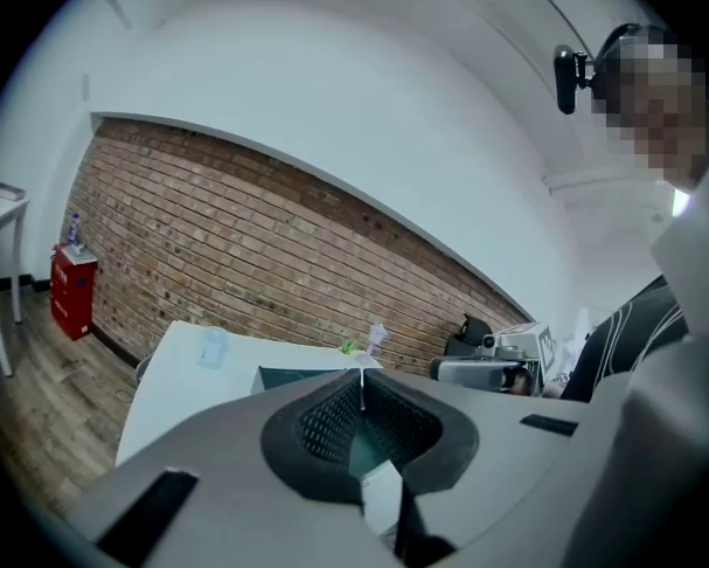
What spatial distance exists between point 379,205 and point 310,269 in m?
0.439

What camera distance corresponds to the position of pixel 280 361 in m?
0.487

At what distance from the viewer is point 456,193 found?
82.4 cm

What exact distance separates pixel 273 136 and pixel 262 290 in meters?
0.683

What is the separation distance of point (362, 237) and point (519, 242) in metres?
1.232

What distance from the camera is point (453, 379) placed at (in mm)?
149

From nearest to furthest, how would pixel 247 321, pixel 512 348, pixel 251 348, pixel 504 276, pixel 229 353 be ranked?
1. pixel 512 348
2. pixel 229 353
3. pixel 251 348
4. pixel 247 321
5. pixel 504 276

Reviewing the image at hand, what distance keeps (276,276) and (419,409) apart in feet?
2.726

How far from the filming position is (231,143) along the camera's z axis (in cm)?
62.2

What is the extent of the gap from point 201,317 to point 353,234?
0.872 metres

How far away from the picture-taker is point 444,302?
105.3 cm

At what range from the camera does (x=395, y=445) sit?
2.67 inches

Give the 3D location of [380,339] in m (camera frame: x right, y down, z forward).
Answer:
(0.107, 0.232, 0.711)

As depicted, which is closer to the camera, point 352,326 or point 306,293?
point 306,293

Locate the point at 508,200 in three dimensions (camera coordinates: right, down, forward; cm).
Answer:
(110.8, -60.5, 95.0)

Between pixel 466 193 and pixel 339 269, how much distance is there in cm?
84.7

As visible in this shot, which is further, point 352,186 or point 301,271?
point 301,271

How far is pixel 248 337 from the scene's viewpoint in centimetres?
51.7

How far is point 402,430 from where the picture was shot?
2.63 inches

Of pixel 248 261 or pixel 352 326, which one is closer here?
pixel 248 261

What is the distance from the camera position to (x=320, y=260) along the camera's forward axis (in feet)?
2.721

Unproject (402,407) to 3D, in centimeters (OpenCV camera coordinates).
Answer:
(2.2, 5.8, 7.1)

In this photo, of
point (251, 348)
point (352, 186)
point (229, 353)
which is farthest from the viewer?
point (352, 186)
